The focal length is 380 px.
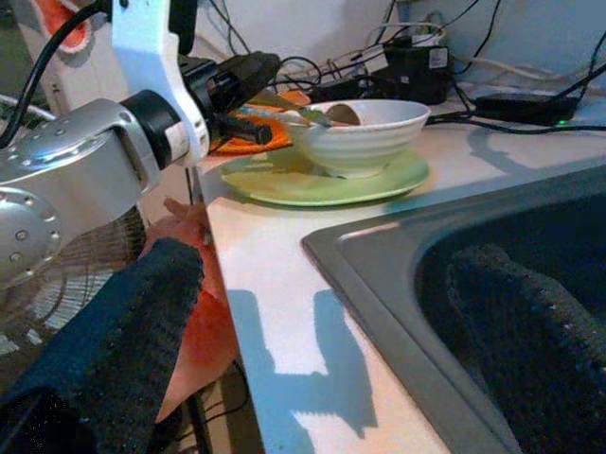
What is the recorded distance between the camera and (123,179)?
0.216m

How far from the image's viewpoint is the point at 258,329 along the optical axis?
21.2 cm

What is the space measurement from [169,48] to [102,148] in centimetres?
7.0

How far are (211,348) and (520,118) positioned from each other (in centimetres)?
54.3

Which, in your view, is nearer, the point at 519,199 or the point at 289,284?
the point at 289,284

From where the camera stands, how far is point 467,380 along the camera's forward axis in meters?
0.169

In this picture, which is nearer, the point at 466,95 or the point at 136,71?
the point at 136,71

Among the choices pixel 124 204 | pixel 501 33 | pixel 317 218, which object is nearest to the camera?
pixel 124 204

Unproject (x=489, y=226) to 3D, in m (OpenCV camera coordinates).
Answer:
(0.156, 0.004, 0.310)

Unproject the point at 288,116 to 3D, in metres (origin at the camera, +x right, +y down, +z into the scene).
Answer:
(-0.009, -0.090, 0.326)

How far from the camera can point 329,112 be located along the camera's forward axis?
16.42 inches

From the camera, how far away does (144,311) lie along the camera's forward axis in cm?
7.2

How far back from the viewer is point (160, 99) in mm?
234

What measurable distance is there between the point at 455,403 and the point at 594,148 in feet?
1.344

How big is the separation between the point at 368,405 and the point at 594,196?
0.307 m

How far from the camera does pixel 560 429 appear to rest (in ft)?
0.211

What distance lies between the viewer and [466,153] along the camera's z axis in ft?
1.488

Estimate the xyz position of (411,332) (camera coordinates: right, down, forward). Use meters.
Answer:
(0.058, 0.057, 0.197)

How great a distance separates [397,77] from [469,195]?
1.516 ft

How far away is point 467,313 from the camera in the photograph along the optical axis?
3.66 inches

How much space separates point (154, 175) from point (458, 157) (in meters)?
0.352

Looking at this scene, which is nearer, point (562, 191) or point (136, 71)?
point (136, 71)

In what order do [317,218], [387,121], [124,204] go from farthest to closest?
1. [387,121]
2. [317,218]
3. [124,204]
